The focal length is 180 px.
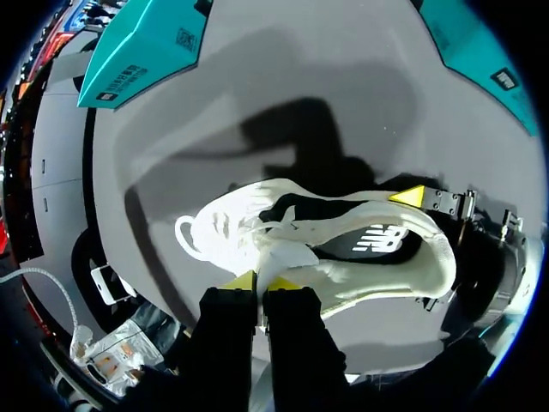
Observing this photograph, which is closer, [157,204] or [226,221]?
[226,221]

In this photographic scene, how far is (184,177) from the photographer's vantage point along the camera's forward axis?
0.275m

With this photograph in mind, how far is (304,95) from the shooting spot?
7.42 inches

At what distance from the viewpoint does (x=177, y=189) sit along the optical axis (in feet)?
0.942

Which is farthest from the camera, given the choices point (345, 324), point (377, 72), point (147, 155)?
point (147, 155)

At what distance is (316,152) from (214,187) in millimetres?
151

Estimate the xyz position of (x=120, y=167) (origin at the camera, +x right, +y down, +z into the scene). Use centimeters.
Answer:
(-39.5, -10.1, 36.0)

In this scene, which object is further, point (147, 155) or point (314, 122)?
point (147, 155)

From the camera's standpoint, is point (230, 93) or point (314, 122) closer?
point (314, 122)

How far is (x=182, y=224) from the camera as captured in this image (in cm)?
29.4

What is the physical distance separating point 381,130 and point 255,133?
15.6 cm

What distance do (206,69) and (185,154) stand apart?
14.8 cm

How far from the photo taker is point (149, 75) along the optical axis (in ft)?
0.734

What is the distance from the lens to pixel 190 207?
0.283 m

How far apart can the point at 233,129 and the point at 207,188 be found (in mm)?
96

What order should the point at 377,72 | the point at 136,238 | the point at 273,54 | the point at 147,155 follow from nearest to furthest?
the point at 377,72 < the point at 273,54 < the point at 147,155 < the point at 136,238

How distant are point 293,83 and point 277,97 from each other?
2.8 centimetres

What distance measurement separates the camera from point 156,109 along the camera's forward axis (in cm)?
27.5

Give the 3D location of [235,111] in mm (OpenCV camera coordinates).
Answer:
(-45, -129, 222)

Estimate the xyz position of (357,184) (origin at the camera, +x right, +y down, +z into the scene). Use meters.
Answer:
(0.102, -0.024, 0.191)

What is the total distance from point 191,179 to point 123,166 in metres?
0.267

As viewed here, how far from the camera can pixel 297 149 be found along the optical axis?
0.207 meters

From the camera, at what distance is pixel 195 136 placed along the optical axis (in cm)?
25.3
